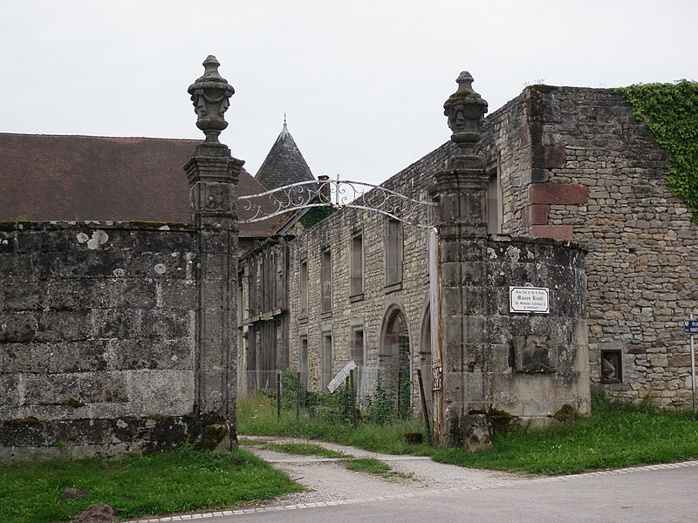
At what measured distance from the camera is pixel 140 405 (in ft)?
34.3

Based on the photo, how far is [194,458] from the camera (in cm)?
1032

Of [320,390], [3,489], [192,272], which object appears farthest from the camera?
[320,390]

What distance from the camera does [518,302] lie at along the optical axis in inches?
487

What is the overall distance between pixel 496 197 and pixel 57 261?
868cm

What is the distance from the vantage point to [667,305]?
15609mm

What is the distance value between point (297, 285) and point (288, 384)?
3.46 metres

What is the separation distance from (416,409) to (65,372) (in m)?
8.60

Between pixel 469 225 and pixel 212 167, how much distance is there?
328 centimetres

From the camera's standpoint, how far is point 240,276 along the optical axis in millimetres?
35656

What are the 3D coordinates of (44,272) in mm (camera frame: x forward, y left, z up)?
(10406, 3145, -113)

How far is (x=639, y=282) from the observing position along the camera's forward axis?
15531 mm

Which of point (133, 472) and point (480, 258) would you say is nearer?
point (133, 472)

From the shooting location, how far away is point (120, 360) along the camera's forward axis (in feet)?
34.3

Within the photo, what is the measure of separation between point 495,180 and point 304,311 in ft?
36.8

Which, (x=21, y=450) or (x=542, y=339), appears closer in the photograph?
(x=21, y=450)

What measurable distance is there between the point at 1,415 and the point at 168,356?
1763 millimetres

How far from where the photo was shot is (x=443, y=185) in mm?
12484

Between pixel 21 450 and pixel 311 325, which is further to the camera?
pixel 311 325

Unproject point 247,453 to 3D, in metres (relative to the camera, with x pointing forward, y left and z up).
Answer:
(10.85, 1.10, -2.08)

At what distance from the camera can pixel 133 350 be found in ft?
34.4

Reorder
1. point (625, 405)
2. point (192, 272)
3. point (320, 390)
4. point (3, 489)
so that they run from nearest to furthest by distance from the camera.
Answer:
1. point (3, 489)
2. point (192, 272)
3. point (625, 405)
4. point (320, 390)

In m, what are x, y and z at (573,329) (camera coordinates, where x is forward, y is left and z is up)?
(12.90, -2.88, -0.88)
